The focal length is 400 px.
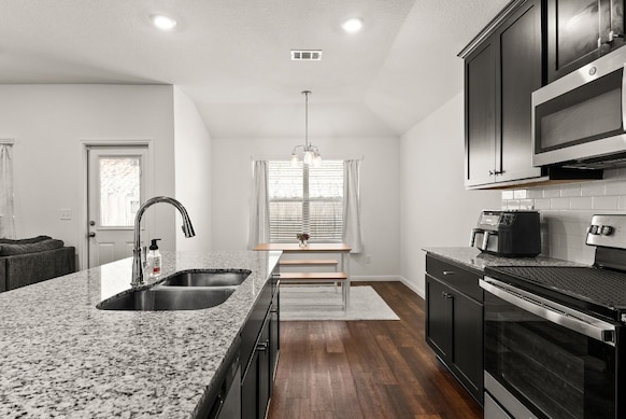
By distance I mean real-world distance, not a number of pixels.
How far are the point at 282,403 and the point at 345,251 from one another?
242cm

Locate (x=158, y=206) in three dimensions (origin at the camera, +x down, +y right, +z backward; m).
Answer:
(-0.04, -1.81, -4.63)

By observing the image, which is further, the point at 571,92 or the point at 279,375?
the point at 279,375

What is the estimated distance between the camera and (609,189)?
208cm

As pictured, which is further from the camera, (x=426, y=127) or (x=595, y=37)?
(x=426, y=127)

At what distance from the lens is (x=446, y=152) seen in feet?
15.0

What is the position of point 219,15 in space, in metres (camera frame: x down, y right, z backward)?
(-1.47, -0.71, -3.04)

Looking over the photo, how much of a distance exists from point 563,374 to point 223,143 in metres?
5.96

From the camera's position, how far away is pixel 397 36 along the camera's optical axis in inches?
136

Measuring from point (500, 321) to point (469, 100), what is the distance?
171cm

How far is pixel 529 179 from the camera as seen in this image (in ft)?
7.25

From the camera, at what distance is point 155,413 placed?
583mm

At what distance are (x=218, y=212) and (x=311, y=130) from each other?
2035 millimetres

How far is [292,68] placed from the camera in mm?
4210

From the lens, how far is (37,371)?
2.42ft

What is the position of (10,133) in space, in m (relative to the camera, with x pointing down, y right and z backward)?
(-0.90, -3.58, -4.65)

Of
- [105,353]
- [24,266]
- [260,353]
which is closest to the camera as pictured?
[105,353]

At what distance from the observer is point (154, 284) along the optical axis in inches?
67.5

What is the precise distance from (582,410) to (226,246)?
5766mm

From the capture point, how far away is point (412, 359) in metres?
3.19

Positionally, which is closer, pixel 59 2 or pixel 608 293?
pixel 608 293

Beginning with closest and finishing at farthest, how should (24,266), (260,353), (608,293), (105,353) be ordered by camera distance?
1. (105,353)
2. (608,293)
3. (260,353)
4. (24,266)

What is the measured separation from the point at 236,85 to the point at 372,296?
324 cm
